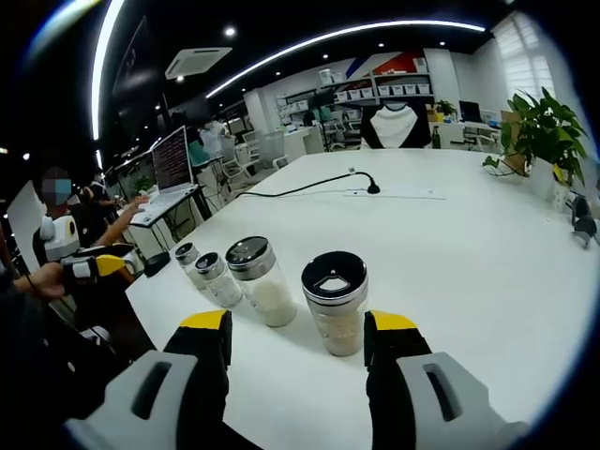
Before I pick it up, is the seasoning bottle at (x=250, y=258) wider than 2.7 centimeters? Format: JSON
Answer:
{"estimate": true}
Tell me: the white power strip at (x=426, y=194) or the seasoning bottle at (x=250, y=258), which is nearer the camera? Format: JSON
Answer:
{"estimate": "seasoning bottle"}
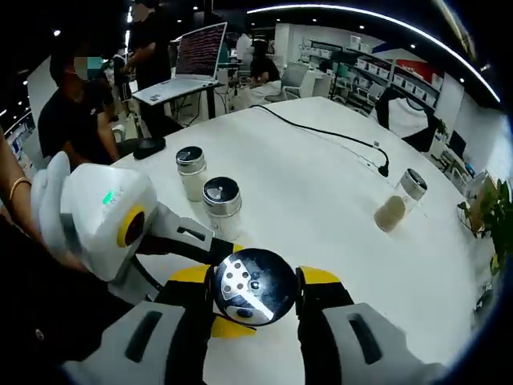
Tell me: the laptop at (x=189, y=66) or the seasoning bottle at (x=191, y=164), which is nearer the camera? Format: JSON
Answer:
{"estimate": "seasoning bottle"}
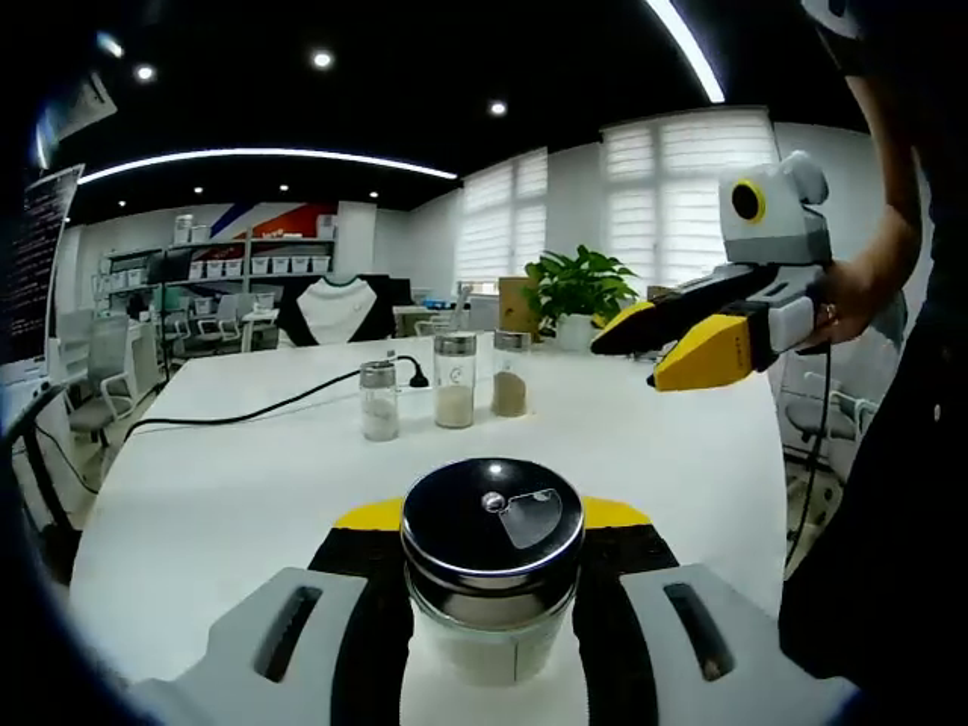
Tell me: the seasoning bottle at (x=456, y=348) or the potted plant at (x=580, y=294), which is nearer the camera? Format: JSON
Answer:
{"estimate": "seasoning bottle"}
